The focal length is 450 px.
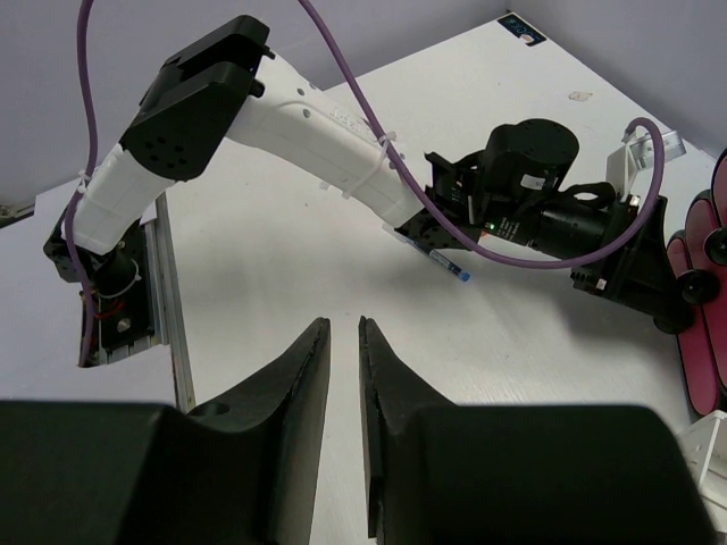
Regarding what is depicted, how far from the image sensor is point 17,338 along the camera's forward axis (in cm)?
62.5

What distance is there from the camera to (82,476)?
31mm

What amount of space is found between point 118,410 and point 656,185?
1.436 ft

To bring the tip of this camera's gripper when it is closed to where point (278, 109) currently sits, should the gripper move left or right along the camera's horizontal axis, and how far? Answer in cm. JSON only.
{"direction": "left", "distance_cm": 5.8}

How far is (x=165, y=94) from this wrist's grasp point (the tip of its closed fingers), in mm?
280

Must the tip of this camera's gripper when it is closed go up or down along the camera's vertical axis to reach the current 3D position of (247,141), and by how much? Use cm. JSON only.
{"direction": "up", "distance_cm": 12.7}

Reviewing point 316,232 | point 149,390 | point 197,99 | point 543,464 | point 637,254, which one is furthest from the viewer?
point 316,232

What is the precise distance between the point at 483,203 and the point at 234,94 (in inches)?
9.18

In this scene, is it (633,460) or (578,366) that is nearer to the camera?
(633,460)

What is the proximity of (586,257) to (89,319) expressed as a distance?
0.59 m

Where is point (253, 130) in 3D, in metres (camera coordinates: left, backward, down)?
(0.086, -0.347, -0.117)

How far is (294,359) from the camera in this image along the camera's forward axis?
106mm

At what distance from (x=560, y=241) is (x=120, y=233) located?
46.1cm

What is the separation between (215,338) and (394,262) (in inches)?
9.68

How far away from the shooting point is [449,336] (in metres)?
0.50

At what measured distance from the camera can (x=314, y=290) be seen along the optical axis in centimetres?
56.9

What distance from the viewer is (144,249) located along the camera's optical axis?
660 mm

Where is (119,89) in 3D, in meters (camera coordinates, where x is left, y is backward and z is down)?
(0.398, -0.719, -0.310)

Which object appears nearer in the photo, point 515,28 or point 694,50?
point 694,50

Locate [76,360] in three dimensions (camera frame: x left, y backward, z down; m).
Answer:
(0.380, -0.582, 0.108)

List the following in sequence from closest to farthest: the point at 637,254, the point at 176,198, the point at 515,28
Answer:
the point at 637,254 < the point at 176,198 < the point at 515,28

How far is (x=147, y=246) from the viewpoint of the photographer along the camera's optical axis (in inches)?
26.34

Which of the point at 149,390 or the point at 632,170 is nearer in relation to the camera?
the point at 632,170

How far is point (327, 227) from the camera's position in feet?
2.04

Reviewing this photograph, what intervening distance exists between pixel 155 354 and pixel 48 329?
193 mm

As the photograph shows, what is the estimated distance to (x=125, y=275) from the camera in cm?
59.2

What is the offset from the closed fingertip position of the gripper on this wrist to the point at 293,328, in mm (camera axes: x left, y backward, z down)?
(79, -395, 44)
